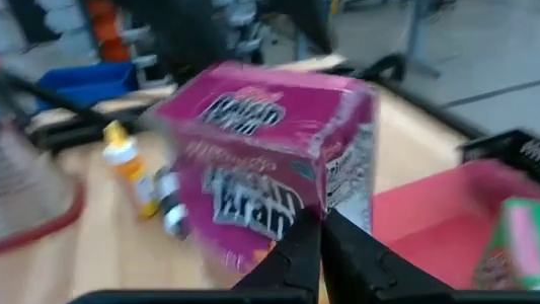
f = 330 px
1. Give me the range from the camera to point [326, 128].
Around 9.3 cm.
2. depth of point [41, 20] relative to point [48, 19], how much more
Point [41, 20] is 147.0 cm farther back.
3. Is point [450, 106] farther from the camera than point [37, 209], or is it the other way around?
Farther: point [450, 106]
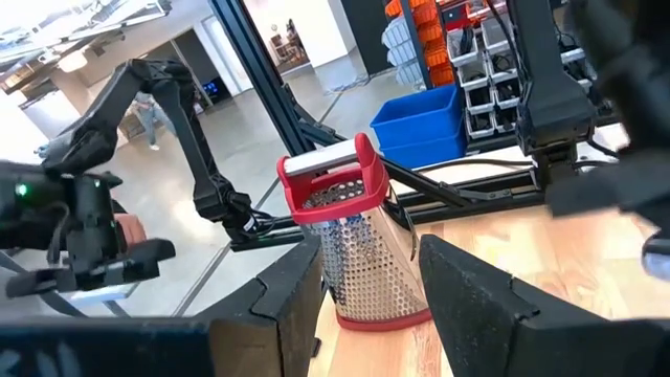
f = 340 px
4. Give me the range from the camera to point [235, 40].
Around 46.9 cm.
5. depth of point [250, 239] relative to point [295, 283], how much more
Point [250, 239] is 65.7 cm farther back.
6. Is point [598, 205] farther from the camera than point [488, 44], or is it the other way around?
Farther: point [488, 44]
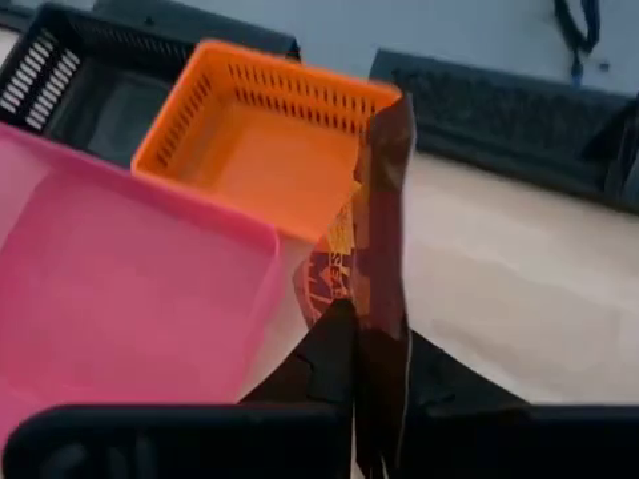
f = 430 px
7. Give me the range from the camera to point [382, 327].
Around 7.7 cm.
8. Is point [348, 393] farther from the camera than point [618, 40], or is it the other way around?
Farther: point [618, 40]
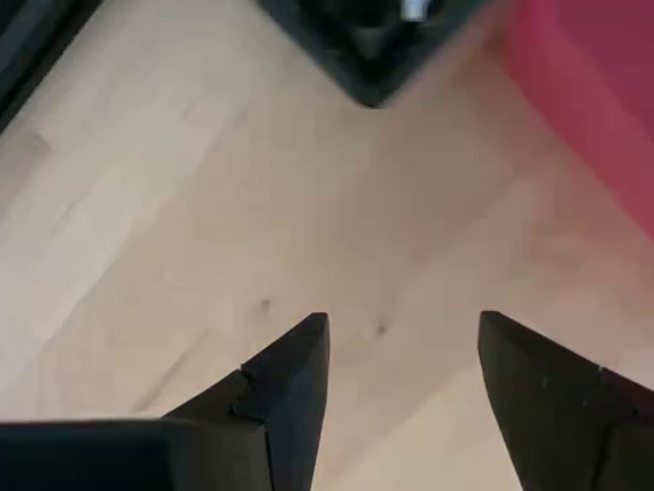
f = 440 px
9. Give me the range from the camera to point [15, 212].
Around 18.9 cm.
10. Is point [279, 23] farther from the camera than point [71, 303], or is it the other way around?
Farther: point [71, 303]
